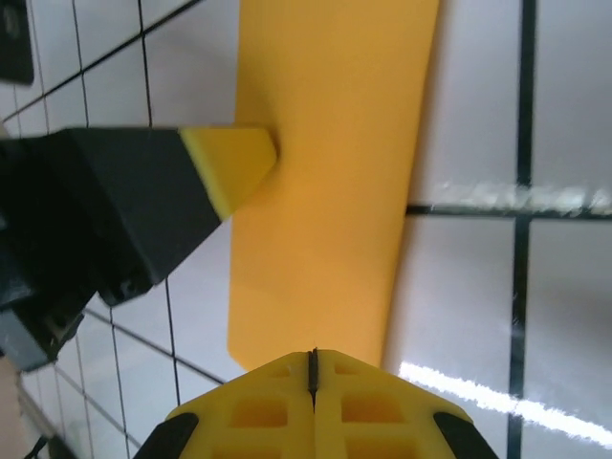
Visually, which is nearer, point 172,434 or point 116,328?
point 172,434

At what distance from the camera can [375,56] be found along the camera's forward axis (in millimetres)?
124

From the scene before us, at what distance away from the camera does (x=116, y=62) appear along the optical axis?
24.6 cm

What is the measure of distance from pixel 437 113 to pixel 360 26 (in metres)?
0.041

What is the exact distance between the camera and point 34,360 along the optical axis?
11.2 centimetres

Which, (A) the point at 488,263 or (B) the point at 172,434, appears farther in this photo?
(A) the point at 488,263

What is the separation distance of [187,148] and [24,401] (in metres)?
0.723

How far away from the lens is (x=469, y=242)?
112 mm

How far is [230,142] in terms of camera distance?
5.46 inches

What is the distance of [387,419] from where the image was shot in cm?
7.1

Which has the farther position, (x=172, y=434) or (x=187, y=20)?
(x=187, y=20)

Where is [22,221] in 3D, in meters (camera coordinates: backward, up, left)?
(-0.109, 0.004, 0.083)

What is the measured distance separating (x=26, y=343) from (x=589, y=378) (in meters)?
0.156

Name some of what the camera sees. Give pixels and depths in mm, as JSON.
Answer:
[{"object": "paper", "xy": [330, 172], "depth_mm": 143}]

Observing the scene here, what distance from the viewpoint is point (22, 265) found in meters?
0.106

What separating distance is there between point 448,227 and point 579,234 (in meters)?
0.033

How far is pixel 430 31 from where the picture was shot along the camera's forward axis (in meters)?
0.111

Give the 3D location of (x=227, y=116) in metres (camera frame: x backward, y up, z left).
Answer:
(-0.178, 0.056, 0.037)
